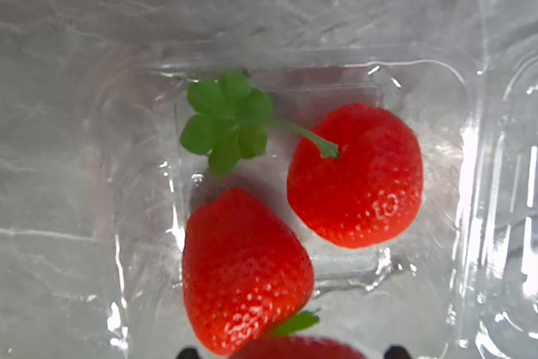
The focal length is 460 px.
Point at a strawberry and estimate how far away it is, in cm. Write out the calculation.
Position in the image: (247, 270)
Endpoints: (184, 298), (293, 234)
Apparent size = √((293 − 184)² + (298 − 234)²) = 126 px
Real size ≈ 3.7 cm
Distance from the camera = focal length × real size / apparent size = 460 × 3.7 / 126 = 13.5 cm
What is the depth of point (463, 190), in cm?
16.2
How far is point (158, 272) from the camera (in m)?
0.160
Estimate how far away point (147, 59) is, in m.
0.140
